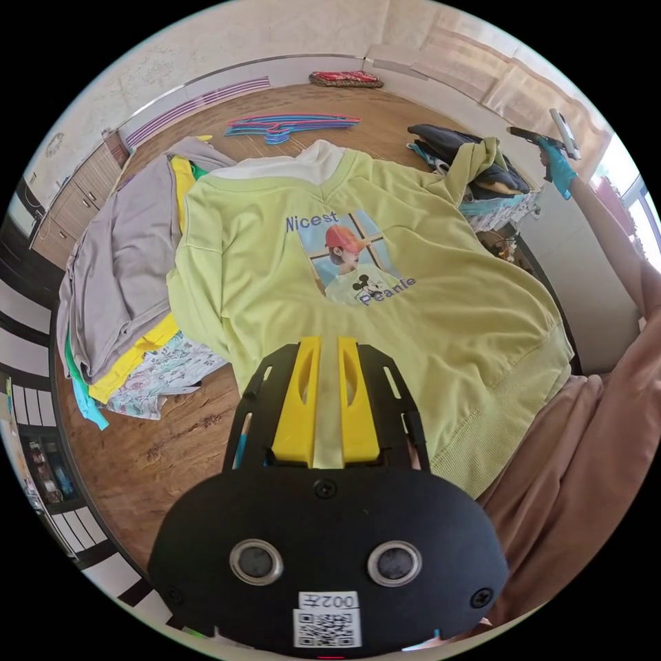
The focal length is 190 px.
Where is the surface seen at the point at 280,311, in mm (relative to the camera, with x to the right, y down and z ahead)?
(-68, -31, 244)

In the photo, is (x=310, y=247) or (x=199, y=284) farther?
(x=310, y=247)

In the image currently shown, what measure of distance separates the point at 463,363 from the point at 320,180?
0.39m

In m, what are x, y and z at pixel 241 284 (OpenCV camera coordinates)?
(-0.119, -0.066, 0.231)

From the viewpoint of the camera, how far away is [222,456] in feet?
2.21

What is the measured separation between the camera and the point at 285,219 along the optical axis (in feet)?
0.87

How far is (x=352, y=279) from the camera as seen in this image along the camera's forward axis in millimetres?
277

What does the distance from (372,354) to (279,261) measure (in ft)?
0.71

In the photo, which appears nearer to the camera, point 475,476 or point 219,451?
point 475,476

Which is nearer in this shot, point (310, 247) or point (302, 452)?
point (302, 452)

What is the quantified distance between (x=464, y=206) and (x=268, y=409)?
2.079ft

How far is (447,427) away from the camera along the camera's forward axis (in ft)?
0.59

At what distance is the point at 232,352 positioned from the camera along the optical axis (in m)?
0.25

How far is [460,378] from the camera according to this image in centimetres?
19.7

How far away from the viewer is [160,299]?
9.17 inches

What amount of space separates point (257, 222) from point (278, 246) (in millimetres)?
56

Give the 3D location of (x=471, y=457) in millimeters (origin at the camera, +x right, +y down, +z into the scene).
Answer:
(152, 133, 154)

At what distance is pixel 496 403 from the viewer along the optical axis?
0.559ft

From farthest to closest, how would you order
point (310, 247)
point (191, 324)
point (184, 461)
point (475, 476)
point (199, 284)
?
1. point (184, 461)
2. point (310, 247)
3. point (191, 324)
4. point (199, 284)
5. point (475, 476)

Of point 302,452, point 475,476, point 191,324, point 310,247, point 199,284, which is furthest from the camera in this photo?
point 310,247

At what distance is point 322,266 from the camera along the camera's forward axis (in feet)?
0.91

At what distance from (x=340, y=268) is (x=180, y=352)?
0.36 m

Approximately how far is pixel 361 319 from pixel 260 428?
8.19 inches
